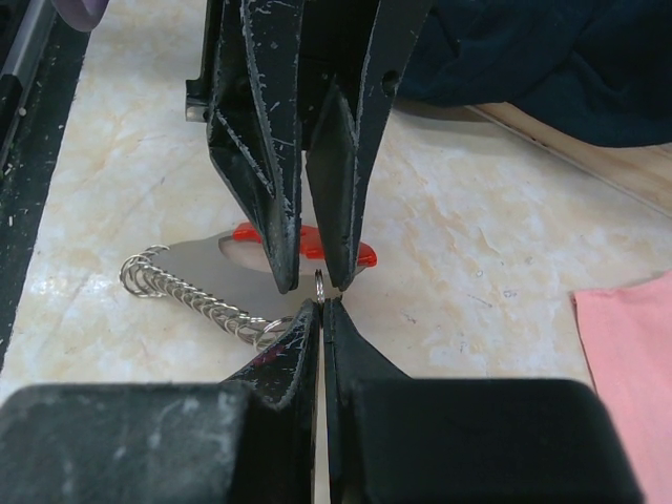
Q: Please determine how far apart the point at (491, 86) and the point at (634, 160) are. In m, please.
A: 0.141 metres.
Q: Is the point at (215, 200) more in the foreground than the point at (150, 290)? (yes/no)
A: No.
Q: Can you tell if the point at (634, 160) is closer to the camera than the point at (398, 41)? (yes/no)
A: No.
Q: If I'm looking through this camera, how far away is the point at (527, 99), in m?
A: 0.334 metres.
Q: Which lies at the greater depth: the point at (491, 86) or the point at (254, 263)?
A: The point at (491, 86).
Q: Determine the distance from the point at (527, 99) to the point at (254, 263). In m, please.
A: 0.257 metres.
